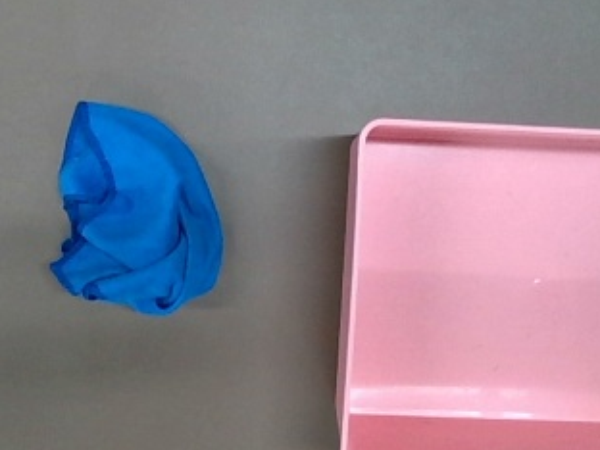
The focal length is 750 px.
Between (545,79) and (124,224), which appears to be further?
(545,79)

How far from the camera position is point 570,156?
1.902 ft

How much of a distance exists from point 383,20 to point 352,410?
30.3cm

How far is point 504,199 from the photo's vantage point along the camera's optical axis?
0.581 m

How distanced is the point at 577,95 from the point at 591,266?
0.132m

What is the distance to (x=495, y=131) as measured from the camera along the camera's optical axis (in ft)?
1.645

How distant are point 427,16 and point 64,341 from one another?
37.3 cm

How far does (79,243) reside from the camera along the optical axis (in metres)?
0.539

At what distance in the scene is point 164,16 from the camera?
545mm

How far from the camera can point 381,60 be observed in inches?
22.05

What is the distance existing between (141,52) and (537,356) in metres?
0.388

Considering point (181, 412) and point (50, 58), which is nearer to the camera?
point (50, 58)

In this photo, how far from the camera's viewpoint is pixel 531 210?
1.914 feet

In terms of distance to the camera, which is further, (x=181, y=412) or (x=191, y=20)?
(x=181, y=412)

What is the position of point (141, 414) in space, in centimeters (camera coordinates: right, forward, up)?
(-12.8, 58.7, -15.2)

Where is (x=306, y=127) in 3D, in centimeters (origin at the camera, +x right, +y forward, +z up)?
(0.4, 56.4, 7.3)

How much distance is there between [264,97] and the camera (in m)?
0.559

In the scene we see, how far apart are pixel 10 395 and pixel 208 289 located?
0.184m

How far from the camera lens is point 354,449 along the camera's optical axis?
1.782 ft

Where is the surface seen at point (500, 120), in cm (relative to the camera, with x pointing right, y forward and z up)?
(15.0, 57.2, 7.9)

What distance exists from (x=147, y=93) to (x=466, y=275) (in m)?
0.282
